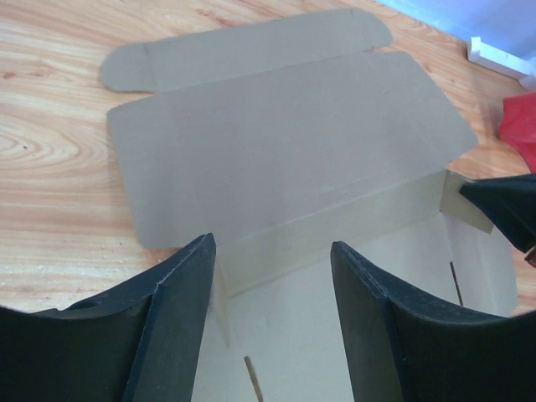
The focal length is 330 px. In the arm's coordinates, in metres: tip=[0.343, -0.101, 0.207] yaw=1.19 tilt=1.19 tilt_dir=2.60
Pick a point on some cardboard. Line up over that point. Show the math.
Cardboard: at (302, 148)
Going straight down, the gripper lands at: (197, 271)
Error right in the image: about 0.094 m
Error up in the image: about 0.132 m
Image right, in the arm's axes = (cos(yaw), sin(yaw)) = (cos(1.19), sin(1.19)) = (0.372, 0.928)
Image up, in the arm's axes = (-sin(yaw), cos(yaw)) = (-0.928, 0.372)
Move = error right * image right + error up * image up = 0.094 * (0.372, 0.928) + 0.132 * (-0.928, 0.372) = (-0.088, 0.136) m
Goal = tip + move = (0.343, -0.101) + (-0.088, 0.136) = (0.255, 0.035) m
Distance to move = sqrt((-0.088)^2 + 0.136^2) = 0.162 m
Lined up already (within 0.02 m)? 0.162 >= 0.02, so no
